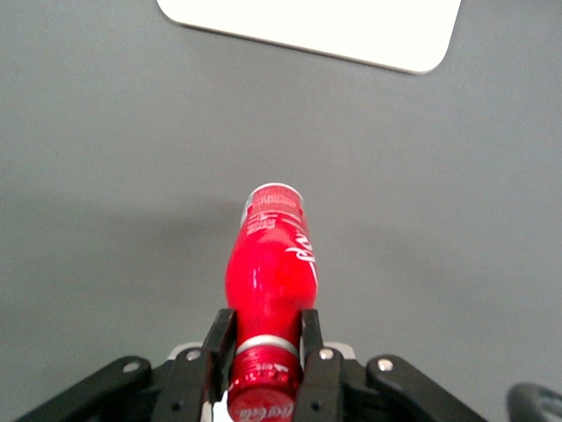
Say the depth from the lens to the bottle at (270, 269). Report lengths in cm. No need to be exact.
15

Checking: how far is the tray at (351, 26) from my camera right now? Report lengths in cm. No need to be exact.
43

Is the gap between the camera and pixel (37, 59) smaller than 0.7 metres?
yes

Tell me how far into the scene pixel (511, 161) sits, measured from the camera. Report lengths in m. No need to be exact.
0.47

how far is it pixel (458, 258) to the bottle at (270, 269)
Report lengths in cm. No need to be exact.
45

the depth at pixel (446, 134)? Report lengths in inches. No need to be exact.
18

